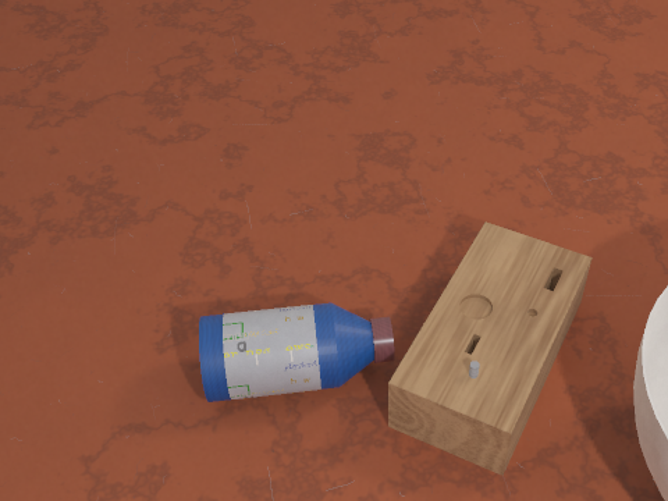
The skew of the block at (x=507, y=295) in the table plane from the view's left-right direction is 61 degrees.
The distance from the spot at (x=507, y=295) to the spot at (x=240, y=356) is 0.18 m.
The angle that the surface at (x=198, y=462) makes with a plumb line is 90 degrees.
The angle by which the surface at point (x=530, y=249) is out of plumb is 90 degrees.
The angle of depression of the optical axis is 46 degrees.
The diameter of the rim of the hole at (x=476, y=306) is 0.02 m.
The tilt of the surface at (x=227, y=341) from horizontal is 18 degrees.
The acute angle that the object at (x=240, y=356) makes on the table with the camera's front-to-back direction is 87 degrees.
